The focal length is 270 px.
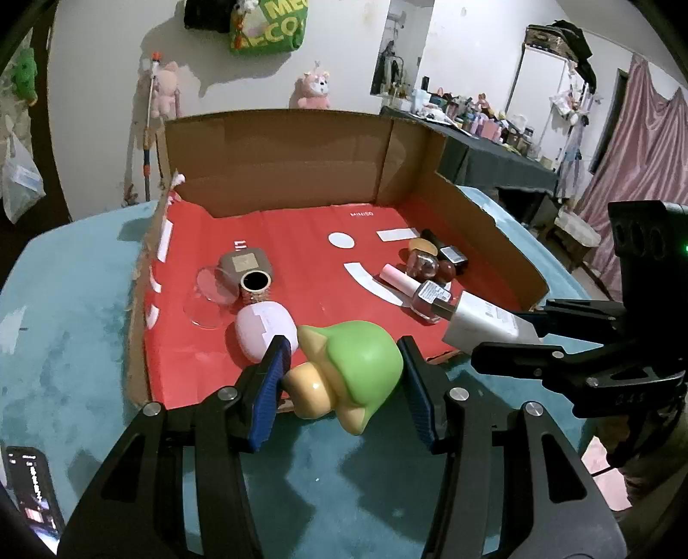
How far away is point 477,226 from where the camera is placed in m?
0.299

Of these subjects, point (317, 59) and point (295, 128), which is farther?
point (317, 59)

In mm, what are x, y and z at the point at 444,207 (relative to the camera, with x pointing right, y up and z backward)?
(146, 96, -350)

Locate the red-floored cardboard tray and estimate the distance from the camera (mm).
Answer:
(300,241), 305 mm

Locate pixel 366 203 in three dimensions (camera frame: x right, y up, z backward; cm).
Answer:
(3.7, 10.9, -39.1)

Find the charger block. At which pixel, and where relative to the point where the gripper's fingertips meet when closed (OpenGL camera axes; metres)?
[486, 323], offset (0.079, 0.009, 0.003)

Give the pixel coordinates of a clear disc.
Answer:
(212, 284)

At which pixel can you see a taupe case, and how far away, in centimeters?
[247, 266], 23.6 centimeters

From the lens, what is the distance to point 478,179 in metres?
1.058

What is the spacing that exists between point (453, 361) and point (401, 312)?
70 millimetres

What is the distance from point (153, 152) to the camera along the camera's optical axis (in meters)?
0.904

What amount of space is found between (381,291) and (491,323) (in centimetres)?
14.7

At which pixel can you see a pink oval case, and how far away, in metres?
[264,330], 0.184 metres

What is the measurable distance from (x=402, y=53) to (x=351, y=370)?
66.50 inches

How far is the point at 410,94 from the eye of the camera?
126.5 cm

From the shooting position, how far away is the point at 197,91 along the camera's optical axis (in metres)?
0.864

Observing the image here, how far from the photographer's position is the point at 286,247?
29.4cm

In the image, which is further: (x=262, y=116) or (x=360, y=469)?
(x=262, y=116)

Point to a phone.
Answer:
[32,494]

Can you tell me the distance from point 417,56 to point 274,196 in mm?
1545

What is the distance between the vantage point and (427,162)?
14.20 inches

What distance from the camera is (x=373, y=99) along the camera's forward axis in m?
1.270

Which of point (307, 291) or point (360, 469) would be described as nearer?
point (360, 469)
